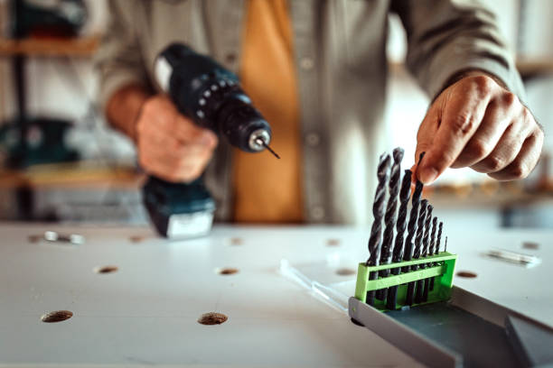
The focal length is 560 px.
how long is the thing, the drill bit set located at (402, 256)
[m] 0.118 metres
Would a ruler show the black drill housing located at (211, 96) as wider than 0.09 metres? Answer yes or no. No
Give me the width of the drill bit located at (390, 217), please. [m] 0.008 metres
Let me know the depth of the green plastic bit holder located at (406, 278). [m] 0.410 metres
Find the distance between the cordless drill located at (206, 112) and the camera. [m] 0.562 metres
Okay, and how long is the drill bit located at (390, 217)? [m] 0.112 metres
